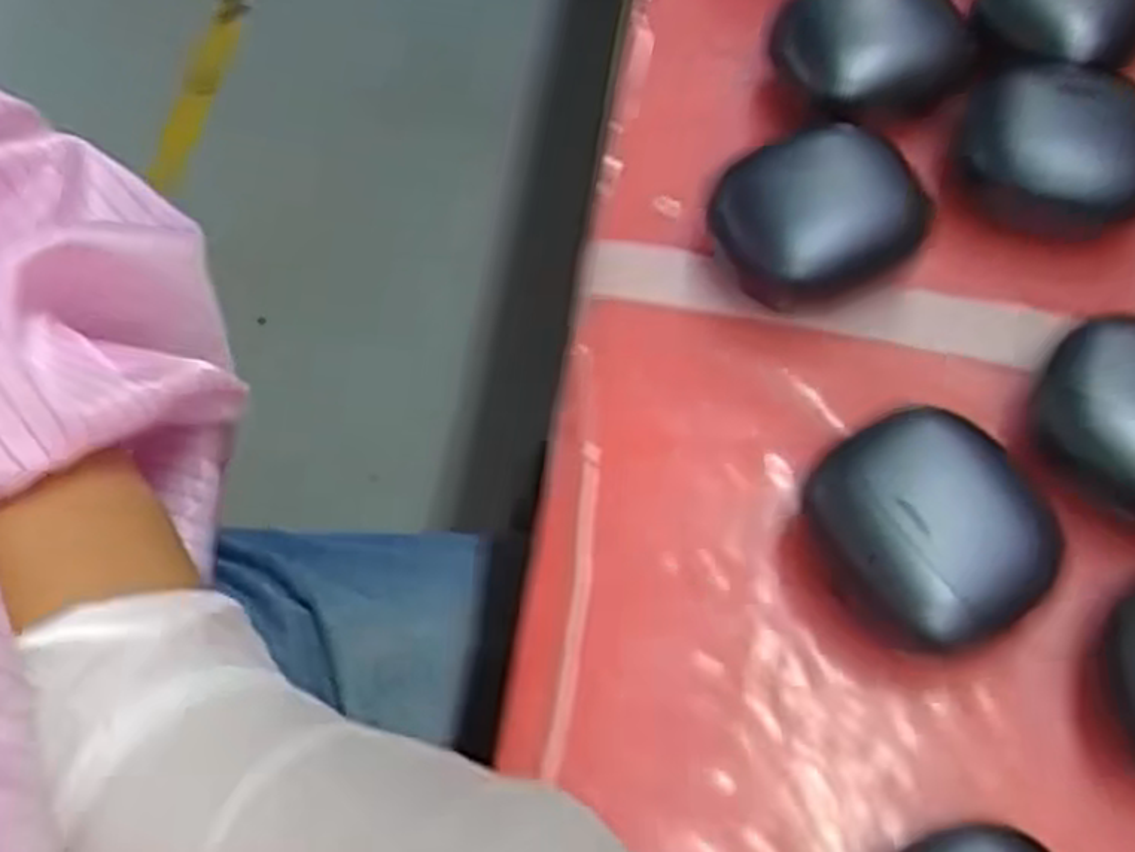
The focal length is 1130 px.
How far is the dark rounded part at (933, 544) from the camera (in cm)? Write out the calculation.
Edge pixels: (855, 433), (1008, 628)
True span: about 5.7 cm
Span in pixels = sqrt((1008 - 855)^2 + (628 - 433)^2) = 248 px
Depth = focal length * true span / span in pixels = 1130 * 5.7 / 248 = 26.0 cm
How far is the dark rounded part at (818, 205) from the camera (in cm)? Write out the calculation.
Edge pixels: (729, 263), (908, 164)
True span: about 5.5 cm
Span in pixels = sqrt((908 - 729)^2 + (263 - 164)^2) = 205 px
Depth = focal length * true span / span in pixels = 1130 * 5.5 / 205 = 30.3 cm
